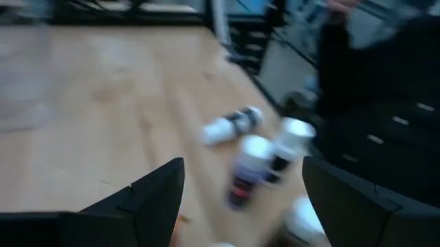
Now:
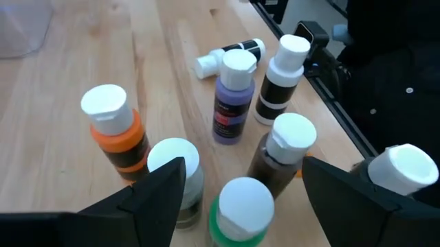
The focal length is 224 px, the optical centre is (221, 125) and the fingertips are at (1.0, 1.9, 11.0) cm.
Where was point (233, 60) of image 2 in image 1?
[252, 147]
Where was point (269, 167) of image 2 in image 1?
[290, 241]
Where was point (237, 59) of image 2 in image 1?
[254, 147]
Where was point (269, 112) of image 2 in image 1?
[274, 178]
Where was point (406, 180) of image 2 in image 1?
out of view
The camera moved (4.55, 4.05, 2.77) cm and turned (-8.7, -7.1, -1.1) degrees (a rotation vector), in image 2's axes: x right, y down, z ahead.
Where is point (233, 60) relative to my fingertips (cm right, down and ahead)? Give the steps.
Match in image 1: (252, 147)
Lens distortion: small
Corrected for the turn = (252, 147) rotated by (8.7, 7.1, 1.1) degrees = (281, 114)
Shift in y = 114 - 60 = 54 px
Pixels from centre = 114 - 125 = -11 px
Depth = (focal length * move down - pixels from centre * move ahead) / shift = (224 * 4.05 - (-11) * 2.77) / 54 = (907.2 - (-30.47)) / 54 = 937.67 / 54 = 17.4 cm
Right of the camera ~ 0.9 cm
Down from the camera ~ -5.2 cm
Offset = (right, down, depth) - fingertips = (0.9, -5.2, 17.4) - (1.0, 1.9, 11.0) = (-0.1, -7.1, 6.4) cm
Between the fingers? no
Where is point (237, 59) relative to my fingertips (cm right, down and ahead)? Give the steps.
Match in image 1: (254, 147)
Lens distortion: small
Corrected for the turn = (254, 147) rotated by (8.7, 7.1, 1.1) degrees = (283, 114)
Shift in y = 114 - 59 = 55 px
Pixels from centre = 114 - 125 = -11 px
Depth = (focal length * move down - pixels from centre * move ahead) / shift = (224 * 4.05 - (-11) * 2.77) / 55 = (907.2 - (-30.47)) / 55 = 937.67 / 55 = 17.0 cm
Right of the camera = (x - centre x) * depth / focal length = (237 - 221) * 17.0 / 224 = 1.2 cm
Down from the camera = (y - centre y) * depth / focal length = (59 - 125) * 17.0 / 224 = -5.0 cm
Offset = (right, down, depth) - fingertips = (1.2, -5.0, 17.0) - (1.0, 1.9, 11.0) = (0.2, -6.9, 6.0) cm
Between the fingers? no
